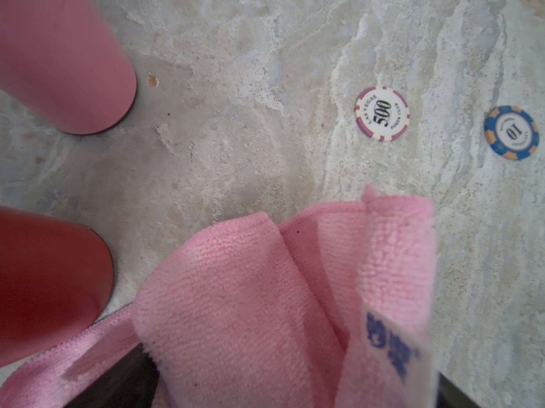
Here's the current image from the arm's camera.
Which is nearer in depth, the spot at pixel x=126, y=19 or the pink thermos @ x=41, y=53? The pink thermos @ x=41, y=53.
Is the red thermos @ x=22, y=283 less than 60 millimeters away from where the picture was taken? No.
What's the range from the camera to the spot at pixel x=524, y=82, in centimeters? About 19.8 centimeters.
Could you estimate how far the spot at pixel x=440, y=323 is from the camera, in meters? About 0.147 meters.
